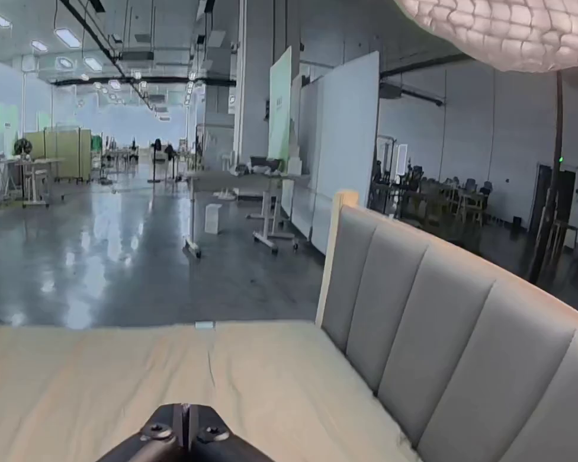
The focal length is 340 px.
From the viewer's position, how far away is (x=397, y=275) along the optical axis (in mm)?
600

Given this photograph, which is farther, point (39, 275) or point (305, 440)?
point (39, 275)

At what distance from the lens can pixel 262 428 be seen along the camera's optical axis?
53.5 centimetres

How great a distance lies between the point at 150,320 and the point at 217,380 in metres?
1.249

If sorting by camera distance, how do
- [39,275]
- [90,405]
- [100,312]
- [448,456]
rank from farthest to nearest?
[39,275] → [100,312] → [90,405] → [448,456]

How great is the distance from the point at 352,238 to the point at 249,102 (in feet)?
12.513

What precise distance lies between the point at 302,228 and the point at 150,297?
5.840 feet

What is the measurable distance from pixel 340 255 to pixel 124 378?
544mm

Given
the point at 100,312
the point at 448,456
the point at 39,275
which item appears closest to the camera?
the point at 448,456

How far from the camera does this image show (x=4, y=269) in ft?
6.396

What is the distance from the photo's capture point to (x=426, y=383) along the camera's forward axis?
1.664 ft

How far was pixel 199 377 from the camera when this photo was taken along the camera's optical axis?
644mm

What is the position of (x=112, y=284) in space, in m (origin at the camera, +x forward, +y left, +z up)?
(2.054, 1.196, -0.362)

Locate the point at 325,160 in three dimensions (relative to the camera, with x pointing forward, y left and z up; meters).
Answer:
(2.872, -0.326, 0.593)

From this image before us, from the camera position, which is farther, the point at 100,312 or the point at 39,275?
the point at 39,275

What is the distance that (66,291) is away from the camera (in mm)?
1839

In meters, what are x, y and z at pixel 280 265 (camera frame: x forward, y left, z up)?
(2.882, 0.070, -0.294)

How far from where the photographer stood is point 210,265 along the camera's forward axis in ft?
8.767

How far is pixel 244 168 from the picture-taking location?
3187 millimetres

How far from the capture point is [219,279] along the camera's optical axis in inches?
95.17

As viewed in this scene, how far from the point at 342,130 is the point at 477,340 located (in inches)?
93.10

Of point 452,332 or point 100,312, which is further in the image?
point 100,312

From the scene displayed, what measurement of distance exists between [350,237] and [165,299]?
5.242ft
